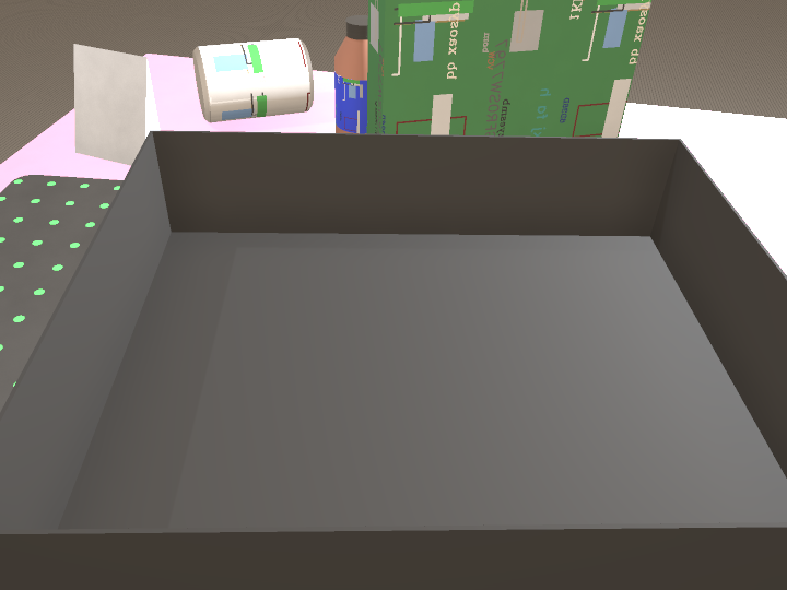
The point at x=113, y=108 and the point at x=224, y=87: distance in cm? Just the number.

10.6

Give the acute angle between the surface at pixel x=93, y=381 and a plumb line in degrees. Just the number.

0

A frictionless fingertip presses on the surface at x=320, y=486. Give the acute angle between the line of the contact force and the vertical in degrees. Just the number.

0

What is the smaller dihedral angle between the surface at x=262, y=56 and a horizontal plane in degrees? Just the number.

32

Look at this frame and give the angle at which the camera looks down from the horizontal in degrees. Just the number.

38

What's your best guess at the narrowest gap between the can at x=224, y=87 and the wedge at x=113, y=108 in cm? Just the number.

5.7

